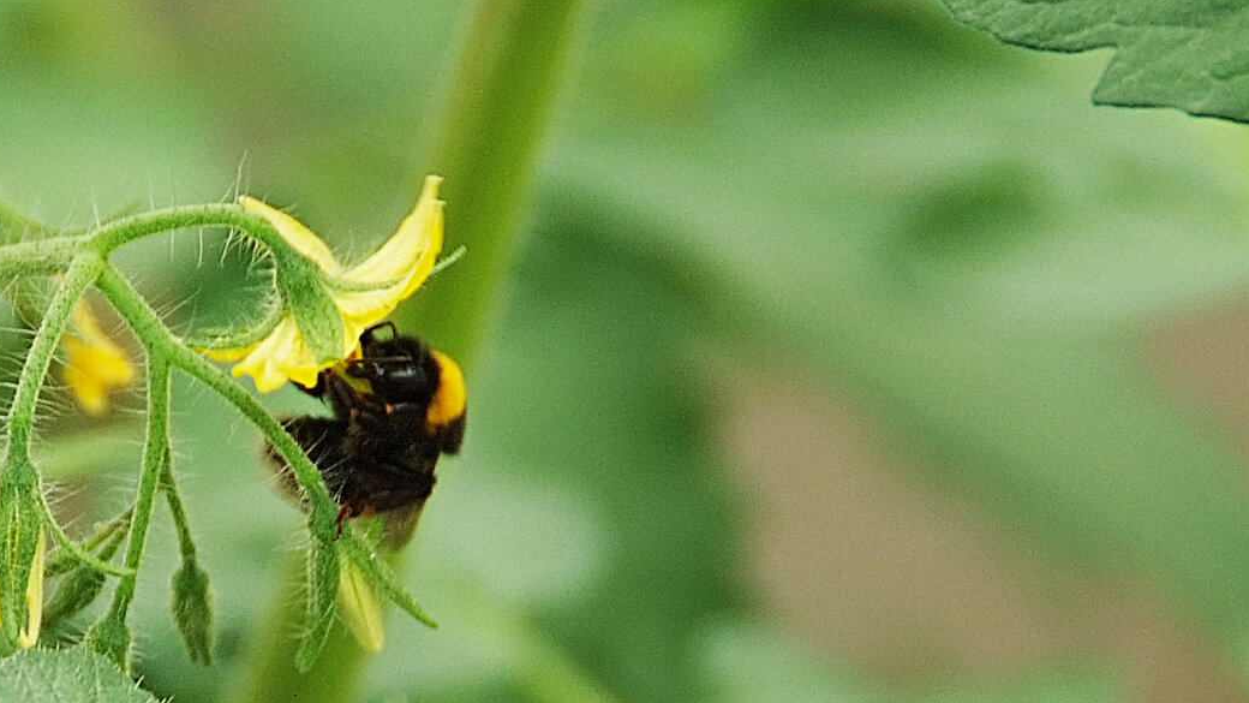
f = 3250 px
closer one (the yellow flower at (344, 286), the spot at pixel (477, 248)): yellow flower at (344, 286)
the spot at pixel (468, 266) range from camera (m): 0.413
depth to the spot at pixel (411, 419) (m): 0.359
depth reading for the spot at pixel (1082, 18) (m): 0.309
